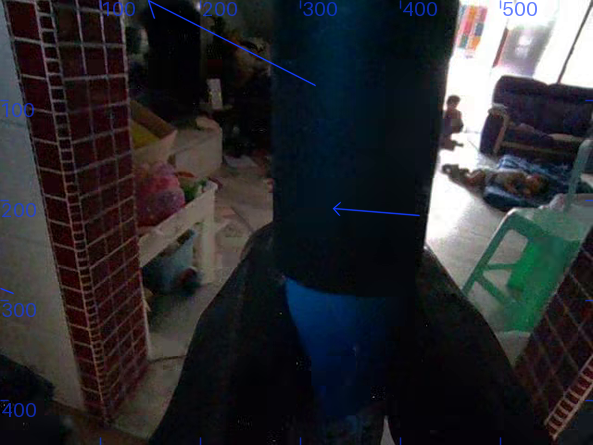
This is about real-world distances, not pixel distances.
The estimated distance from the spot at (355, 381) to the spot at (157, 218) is 1.069 meters.
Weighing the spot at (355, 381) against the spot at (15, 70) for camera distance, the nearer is the spot at (355, 381).
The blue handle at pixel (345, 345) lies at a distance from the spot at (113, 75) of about 0.801 meters.
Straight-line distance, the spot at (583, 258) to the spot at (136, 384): 1.062 meters.
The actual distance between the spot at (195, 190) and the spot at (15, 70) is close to 0.661 meters.
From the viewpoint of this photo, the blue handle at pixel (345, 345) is 0.061 meters away.
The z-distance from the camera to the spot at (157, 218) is 1.054 meters.
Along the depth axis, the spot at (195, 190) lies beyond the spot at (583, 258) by 0.578 meters.
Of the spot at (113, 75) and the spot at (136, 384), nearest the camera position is the spot at (113, 75).
